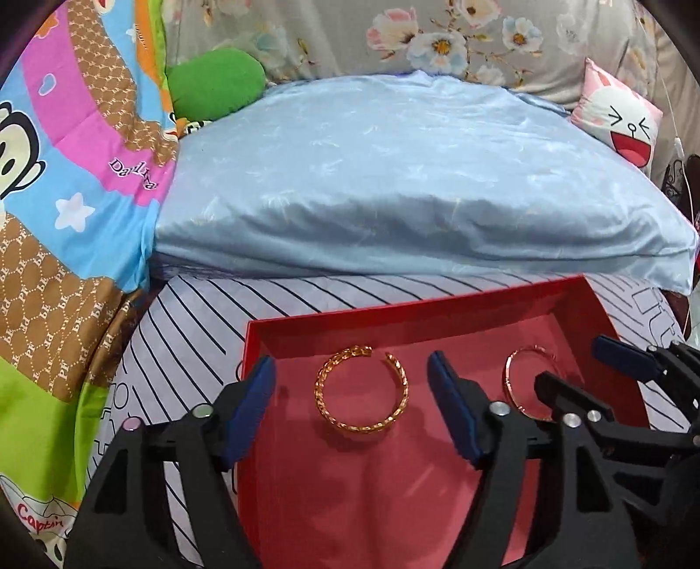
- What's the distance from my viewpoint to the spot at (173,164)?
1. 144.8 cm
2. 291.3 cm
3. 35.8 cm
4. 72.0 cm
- 3. 35.8 cm
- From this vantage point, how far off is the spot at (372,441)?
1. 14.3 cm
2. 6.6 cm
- 1. 14.3 cm
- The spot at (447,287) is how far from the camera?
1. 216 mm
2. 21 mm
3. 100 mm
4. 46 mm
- 1. 216 mm
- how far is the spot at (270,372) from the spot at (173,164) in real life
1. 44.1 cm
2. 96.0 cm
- 1. 44.1 cm
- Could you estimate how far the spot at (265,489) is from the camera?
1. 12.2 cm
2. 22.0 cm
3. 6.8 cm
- 1. 12.2 cm
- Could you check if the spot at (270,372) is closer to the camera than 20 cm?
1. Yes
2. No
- 1. Yes
